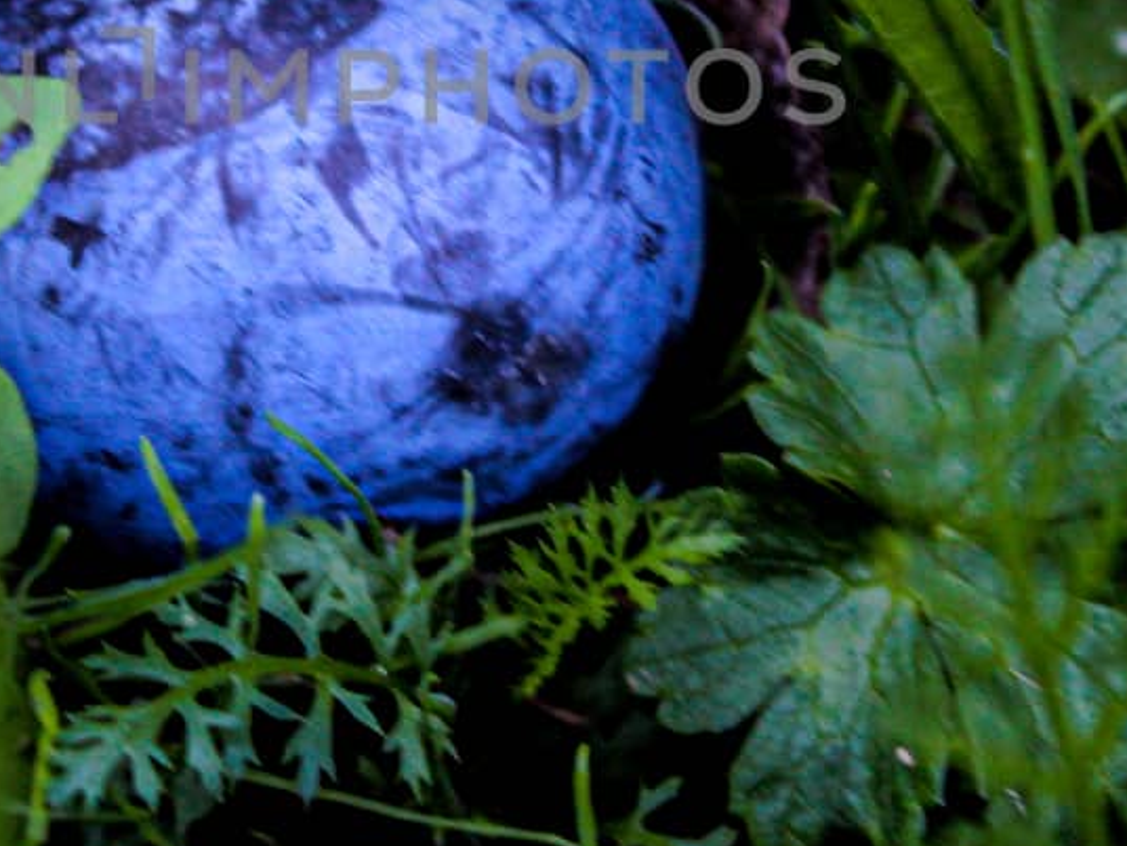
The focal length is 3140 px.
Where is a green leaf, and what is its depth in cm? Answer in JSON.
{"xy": [943, 537], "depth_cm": 16.5}
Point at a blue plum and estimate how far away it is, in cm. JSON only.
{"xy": [329, 198], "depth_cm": 16.4}
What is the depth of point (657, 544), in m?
0.165
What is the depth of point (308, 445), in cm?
16.7
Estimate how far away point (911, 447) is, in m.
0.165
